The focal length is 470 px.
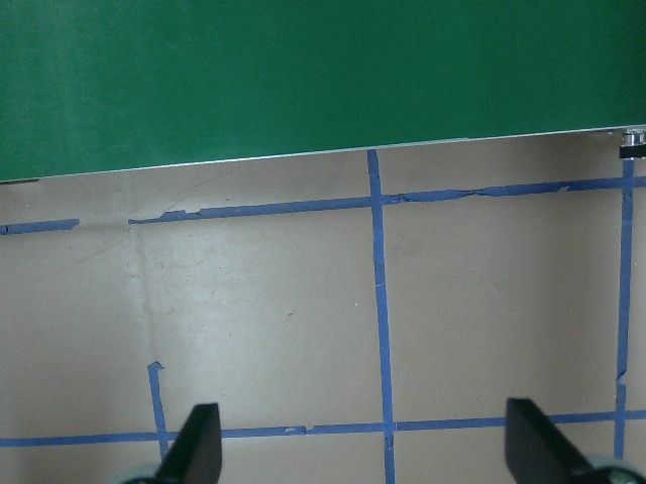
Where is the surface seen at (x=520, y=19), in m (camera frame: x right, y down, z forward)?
(0.150, -0.173, 0.363)

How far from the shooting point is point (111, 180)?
46.6 cm

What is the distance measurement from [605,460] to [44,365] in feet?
1.99

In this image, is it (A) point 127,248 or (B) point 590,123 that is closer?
(B) point 590,123

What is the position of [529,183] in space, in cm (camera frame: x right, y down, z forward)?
(19.4, -5.6, 44.8)

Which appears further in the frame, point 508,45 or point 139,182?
point 139,182

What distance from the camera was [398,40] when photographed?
368 mm

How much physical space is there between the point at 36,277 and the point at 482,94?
46.9cm

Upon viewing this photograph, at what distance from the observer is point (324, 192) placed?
0.46m

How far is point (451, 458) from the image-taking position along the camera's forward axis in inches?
19.61

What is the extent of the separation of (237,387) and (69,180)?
27.3 cm

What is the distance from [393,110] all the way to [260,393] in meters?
0.32

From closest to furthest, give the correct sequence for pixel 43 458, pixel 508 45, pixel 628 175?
pixel 508 45, pixel 628 175, pixel 43 458

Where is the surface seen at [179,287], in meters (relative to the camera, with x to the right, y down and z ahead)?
(-0.152, 0.048, 0.481)

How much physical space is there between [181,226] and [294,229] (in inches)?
4.51

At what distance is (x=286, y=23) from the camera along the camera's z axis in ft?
1.22

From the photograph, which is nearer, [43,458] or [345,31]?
[345,31]

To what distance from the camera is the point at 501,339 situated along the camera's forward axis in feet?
1.56

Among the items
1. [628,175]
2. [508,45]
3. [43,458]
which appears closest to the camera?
[508,45]

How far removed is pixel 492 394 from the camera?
1.589 ft

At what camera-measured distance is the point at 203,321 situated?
1.595 feet

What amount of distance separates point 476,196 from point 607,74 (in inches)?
5.69

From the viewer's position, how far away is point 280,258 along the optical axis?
471mm
